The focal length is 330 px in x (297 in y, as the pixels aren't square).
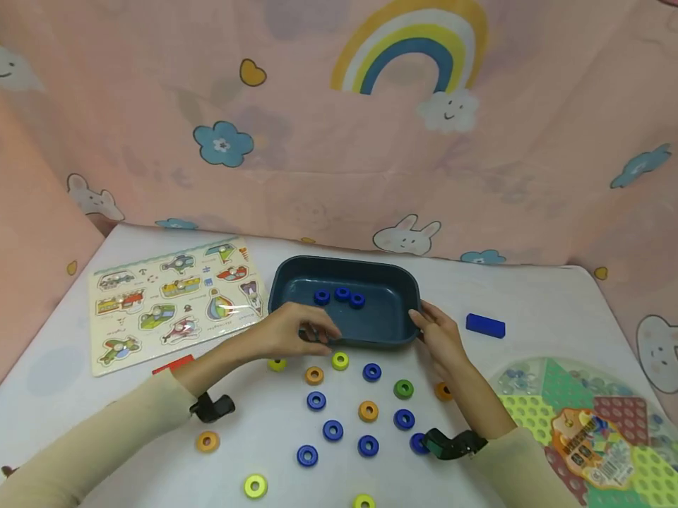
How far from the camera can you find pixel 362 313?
2.000 ft

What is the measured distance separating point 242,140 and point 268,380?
403 millimetres

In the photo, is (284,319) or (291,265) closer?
(284,319)

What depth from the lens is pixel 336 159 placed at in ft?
1.62

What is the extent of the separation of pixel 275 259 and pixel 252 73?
1.213 feet

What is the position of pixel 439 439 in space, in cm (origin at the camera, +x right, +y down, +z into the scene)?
(12.5, 25.7, 42.8)

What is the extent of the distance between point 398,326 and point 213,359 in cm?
32.5

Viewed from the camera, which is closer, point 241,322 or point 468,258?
point 241,322

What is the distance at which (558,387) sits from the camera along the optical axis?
21.46 inches

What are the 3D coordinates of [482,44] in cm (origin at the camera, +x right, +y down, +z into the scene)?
(16.6, -27.2, 40.5)

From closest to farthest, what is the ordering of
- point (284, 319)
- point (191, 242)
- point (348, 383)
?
point (284, 319)
point (348, 383)
point (191, 242)

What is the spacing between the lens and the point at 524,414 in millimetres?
510

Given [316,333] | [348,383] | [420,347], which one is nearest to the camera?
[316,333]

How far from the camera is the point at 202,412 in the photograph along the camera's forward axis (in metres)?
0.39

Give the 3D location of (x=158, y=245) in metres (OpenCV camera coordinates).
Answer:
(-0.373, -0.020, 0.661)

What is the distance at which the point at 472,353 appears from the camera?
58.4cm

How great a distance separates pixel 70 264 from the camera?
0.57m

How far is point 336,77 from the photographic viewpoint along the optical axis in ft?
1.32

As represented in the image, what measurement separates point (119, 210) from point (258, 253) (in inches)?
11.80

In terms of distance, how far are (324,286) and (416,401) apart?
0.823 ft

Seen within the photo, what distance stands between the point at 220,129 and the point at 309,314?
31.0cm

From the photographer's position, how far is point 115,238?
65.9cm

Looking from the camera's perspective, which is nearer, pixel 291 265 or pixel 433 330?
pixel 433 330
